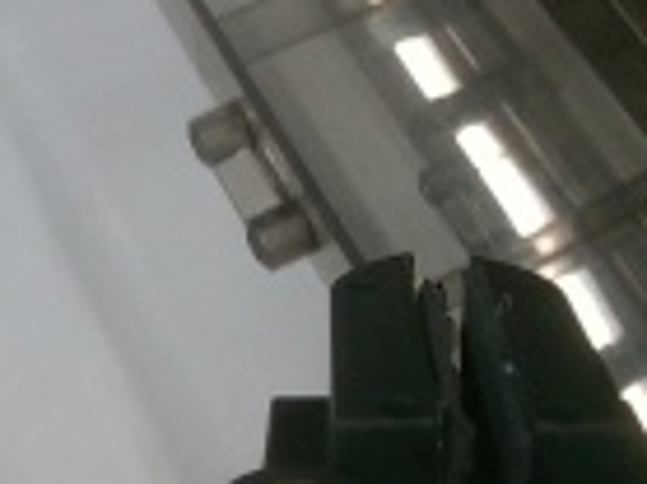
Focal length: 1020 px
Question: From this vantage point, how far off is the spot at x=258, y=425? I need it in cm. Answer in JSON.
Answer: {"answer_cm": 25.6}

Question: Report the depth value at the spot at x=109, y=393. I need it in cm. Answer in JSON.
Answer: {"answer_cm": 26.0}

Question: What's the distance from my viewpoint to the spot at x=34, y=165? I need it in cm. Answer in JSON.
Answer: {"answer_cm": 29.1}

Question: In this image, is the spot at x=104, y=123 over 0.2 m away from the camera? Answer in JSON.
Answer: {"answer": true}

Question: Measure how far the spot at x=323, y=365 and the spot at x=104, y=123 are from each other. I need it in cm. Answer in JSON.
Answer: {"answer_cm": 9.8}

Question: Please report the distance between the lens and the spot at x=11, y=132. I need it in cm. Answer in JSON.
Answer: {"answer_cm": 29.6}

